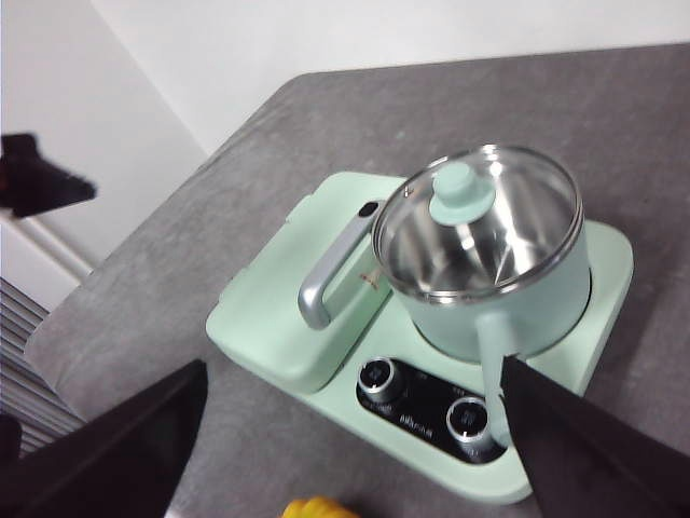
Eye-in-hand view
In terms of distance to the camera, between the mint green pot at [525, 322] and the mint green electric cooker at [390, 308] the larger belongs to the mint green electric cooker.
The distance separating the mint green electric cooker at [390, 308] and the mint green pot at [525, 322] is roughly 14.6 cm.
